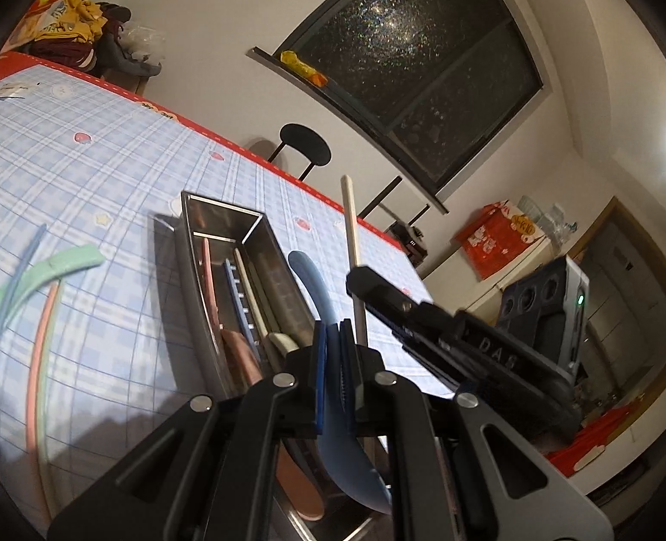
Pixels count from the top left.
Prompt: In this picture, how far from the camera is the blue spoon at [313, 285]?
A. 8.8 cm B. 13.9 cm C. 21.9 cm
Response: B

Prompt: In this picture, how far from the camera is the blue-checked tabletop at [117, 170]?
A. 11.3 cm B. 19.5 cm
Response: B

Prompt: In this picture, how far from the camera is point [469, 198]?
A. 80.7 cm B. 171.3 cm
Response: B

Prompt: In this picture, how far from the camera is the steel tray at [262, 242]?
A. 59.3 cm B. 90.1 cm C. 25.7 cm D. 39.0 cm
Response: C

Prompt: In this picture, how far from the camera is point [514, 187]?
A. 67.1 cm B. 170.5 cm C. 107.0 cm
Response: B

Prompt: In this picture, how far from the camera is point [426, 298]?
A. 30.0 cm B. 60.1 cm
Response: B

